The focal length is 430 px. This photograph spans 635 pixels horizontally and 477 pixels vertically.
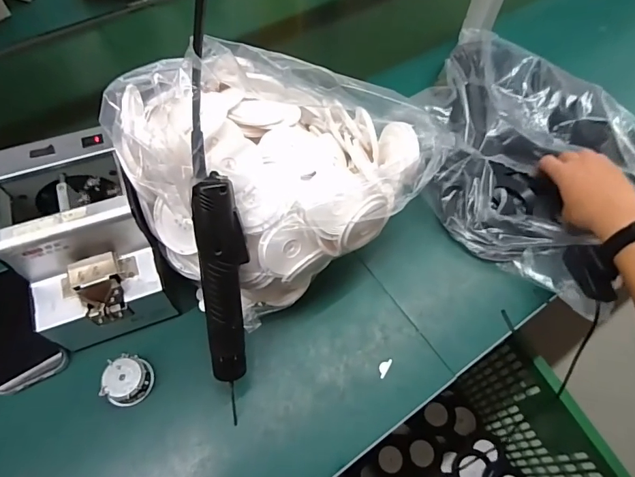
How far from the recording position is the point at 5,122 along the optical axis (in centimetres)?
76.4

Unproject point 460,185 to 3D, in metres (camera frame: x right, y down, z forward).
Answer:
(0.187, -0.069, 0.556)

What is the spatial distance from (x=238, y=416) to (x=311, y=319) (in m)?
0.13

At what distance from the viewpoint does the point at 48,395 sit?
463mm

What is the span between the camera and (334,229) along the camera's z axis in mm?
406

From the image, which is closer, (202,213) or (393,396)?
(202,213)

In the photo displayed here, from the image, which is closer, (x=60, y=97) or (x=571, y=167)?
(x=571, y=167)

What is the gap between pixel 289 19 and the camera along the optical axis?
1.06 meters

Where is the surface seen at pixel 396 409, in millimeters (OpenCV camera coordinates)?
(88, 189, 471)

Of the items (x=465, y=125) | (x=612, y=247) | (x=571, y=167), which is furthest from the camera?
(x=465, y=125)

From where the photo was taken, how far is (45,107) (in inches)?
31.21

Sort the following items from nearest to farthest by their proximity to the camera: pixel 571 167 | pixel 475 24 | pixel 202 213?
pixel 202 213, pixel 571 167, pixel 475 24

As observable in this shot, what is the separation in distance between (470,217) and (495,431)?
29.53 inches

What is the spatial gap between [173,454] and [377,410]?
0.22 m

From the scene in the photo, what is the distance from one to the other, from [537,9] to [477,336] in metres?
0.73

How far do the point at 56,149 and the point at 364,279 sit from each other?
14.63 inches

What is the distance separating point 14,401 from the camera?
1.502 ft

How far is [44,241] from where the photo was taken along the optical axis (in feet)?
1.30

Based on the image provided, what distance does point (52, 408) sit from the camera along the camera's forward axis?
460 millimetres

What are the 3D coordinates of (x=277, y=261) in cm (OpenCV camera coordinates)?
(-4.0, 2.3, 42.4)

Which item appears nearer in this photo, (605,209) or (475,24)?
(605,209)

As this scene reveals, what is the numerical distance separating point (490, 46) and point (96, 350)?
70.5 centimetres

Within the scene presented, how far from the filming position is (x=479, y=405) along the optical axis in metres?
1.09
